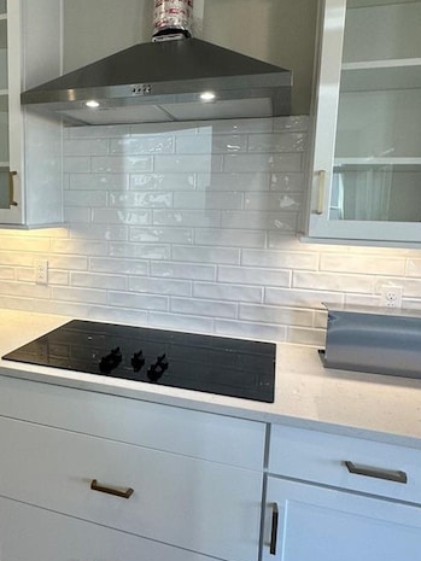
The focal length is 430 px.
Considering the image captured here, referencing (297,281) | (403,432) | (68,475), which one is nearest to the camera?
(403,432)

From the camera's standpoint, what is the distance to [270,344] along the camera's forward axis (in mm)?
1745

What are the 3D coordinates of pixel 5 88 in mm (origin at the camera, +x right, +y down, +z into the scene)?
(-795, -744, 1530)

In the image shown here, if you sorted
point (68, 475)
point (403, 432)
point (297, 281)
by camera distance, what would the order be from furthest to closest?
point (297, 281) > point (68, 475) > point (403, 432)

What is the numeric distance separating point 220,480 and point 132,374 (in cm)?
39

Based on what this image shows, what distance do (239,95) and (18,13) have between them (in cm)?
91

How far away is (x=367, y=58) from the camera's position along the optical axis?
138 centimetres

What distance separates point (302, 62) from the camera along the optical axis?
159 centimetres

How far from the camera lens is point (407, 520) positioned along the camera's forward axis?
1.19 meters

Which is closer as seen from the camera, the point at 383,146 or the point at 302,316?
the point at 383,146

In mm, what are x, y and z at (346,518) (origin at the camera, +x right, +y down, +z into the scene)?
(340, 616, 1228)

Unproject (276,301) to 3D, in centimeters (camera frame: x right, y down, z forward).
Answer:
(24, 7, 175)

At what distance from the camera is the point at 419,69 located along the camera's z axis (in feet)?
4.57

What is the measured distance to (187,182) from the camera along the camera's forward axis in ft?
5.71

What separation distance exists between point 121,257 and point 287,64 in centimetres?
99

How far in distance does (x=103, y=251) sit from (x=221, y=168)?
0.62 meters

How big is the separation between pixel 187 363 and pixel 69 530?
67 cm

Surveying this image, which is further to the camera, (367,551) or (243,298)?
(243,298)

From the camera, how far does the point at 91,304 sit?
1893 mm

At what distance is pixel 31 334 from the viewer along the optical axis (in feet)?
5.44

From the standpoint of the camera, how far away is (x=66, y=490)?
1.38 meters

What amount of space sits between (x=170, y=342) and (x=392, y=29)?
1279 millimetres

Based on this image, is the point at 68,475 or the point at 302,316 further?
the point at 302,316
